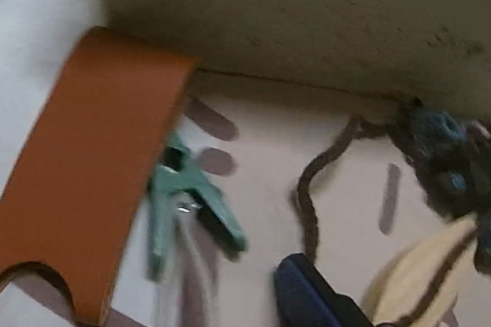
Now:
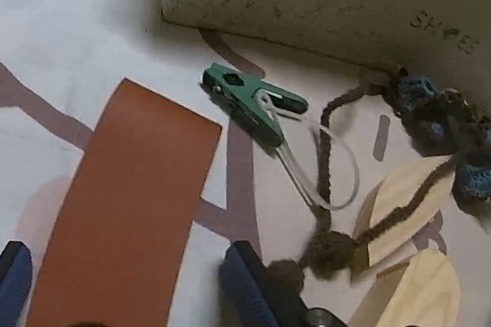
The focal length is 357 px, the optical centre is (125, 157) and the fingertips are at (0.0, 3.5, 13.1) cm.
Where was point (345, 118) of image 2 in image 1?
[344, 175]
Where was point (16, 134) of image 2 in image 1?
out of view
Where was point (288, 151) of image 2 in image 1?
[256, 254]
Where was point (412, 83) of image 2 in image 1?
[429, 121]
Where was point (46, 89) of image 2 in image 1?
out of view
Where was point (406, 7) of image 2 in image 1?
[422, 24]
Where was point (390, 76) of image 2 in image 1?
[400, 108]
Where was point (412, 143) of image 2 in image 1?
[426, 199]
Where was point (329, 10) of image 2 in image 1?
[323, 35]
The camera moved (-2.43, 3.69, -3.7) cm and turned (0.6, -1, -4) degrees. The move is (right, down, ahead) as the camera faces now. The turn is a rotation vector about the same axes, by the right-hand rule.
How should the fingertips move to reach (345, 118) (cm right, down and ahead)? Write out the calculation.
Same point in image 1: (344, 175)
Lens distortion: too large to triangulate
Estimated depth ≈ 15.8 cm
Right of the camera ≈ 11.4 cm
Down from the camera ≈ -2.0 cm
Offset = (right, down, depth) − fingertips = (11.4, -2.0, 15.8) − (0.0, 3.5, 13.1) = (11.4, -5.5, 2.7) cm
Would the fingertips close on that exact spot? no
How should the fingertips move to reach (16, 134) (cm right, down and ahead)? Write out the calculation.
Same point in image 1: out of view, so can't triangulate
Estimated depth ≈ 14.3 cm
Right of the camera = (x − centre x) × depth ÷ focal length = (16 − 125) × 14.3 ÷ 357 = -4.4 cm
Down from the camera = (y − centre y) × depth ÷ focal length = (134 − 157) × 14.3 ÷ 357 = -0.9 cm
Offset = (right, down, depth) − fingertips = (-4.4, -0.9, 14.3) − (0.0, 3.5, 13.1) = (-4.4, -4.4, 1.2) cm
Would the fingertips close on that exact spot? no
